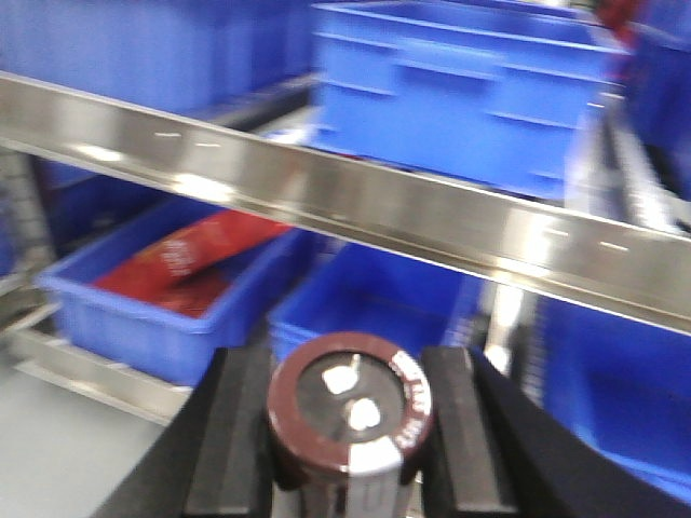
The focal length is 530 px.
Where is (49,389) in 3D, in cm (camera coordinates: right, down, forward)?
(-73.6, 36.7, 133.9)

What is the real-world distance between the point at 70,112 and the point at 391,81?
1.379ft

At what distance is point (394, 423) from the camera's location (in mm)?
95

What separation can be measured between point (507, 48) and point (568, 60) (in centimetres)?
6.0

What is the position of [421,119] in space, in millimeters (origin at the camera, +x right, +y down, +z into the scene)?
(84, -136, 593)

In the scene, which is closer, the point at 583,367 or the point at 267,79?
the point at 267,79

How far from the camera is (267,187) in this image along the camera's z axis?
62.9 cm

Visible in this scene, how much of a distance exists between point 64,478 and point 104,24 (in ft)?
3.26

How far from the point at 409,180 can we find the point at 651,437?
2.633 feet

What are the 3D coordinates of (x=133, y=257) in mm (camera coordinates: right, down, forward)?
(-469, 35, 1187)

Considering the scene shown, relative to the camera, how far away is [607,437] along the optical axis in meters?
0.97

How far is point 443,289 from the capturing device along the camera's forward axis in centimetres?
120.2

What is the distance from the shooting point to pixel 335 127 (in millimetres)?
638

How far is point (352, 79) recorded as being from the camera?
604 millimetres

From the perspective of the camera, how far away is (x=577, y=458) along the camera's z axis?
77mm

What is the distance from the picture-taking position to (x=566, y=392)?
2.802ft

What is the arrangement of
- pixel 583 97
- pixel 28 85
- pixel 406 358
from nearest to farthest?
pixel 406 358, pixel 583 97, pixel 28 85

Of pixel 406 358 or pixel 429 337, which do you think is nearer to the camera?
pixel 406 358

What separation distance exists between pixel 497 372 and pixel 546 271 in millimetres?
477

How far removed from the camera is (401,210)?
0.57 meters

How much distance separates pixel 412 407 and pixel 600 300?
0.53 m

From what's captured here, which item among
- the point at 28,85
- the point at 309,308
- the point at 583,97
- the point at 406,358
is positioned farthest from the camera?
the point at 309,308

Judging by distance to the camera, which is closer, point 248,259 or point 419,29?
point 419,29
